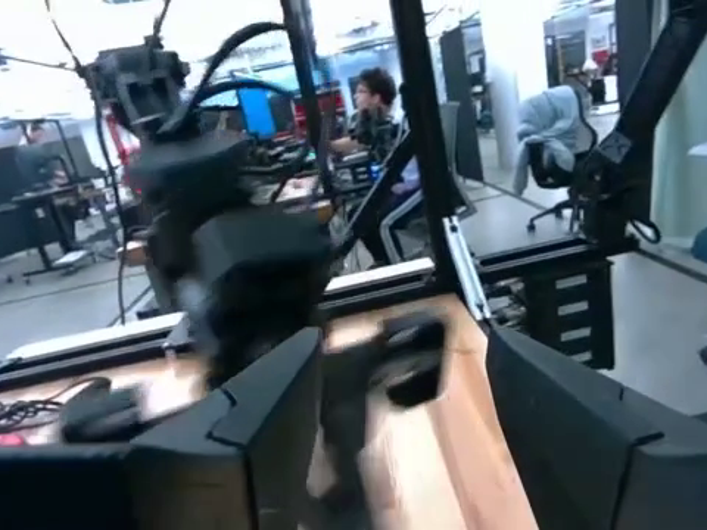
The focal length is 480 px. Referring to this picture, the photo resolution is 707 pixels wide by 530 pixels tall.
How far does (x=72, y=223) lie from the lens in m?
5.368

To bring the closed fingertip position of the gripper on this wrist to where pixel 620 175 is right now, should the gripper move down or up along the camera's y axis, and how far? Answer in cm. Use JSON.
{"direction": "up", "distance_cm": 14.0}

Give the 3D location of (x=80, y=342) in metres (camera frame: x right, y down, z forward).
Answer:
(-0.444, 0.126, 0.785)

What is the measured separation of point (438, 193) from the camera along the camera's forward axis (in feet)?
2.123

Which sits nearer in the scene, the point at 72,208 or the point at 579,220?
the point at 579,220

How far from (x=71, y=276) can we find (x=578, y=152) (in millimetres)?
4880

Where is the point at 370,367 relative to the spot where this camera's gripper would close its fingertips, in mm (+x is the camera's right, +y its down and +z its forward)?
(-6, 23, 91)

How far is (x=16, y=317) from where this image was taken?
401.5 centimetres

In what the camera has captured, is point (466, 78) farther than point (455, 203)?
Yes

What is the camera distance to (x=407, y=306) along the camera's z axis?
673 mm

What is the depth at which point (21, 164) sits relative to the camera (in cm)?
499.3

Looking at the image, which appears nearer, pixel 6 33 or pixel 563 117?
pixel 563 117

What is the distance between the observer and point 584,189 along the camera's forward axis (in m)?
0.666

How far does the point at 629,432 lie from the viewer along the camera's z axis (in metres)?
0.060

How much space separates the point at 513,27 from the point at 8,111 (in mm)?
4809

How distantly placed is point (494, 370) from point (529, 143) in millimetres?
3423

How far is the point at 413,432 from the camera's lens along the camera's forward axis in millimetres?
419

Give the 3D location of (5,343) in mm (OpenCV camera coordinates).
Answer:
(-2451, 556, 3403)

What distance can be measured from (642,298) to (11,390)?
2.445 metres

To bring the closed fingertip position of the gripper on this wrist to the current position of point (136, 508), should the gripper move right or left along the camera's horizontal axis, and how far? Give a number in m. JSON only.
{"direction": "left", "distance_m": 0.030}

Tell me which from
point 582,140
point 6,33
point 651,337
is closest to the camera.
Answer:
point 651,337

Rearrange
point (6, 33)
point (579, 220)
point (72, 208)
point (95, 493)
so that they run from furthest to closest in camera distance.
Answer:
point (72, 208) → point (6, 33) → point (579, 220) → point (95, 493)

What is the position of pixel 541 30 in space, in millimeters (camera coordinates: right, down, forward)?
(1677, -2093, 4184)

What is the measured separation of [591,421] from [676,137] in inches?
117.24

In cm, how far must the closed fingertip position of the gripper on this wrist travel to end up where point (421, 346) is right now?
10.7

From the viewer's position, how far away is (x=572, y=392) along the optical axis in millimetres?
72

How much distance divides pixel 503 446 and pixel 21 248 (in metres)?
6.012
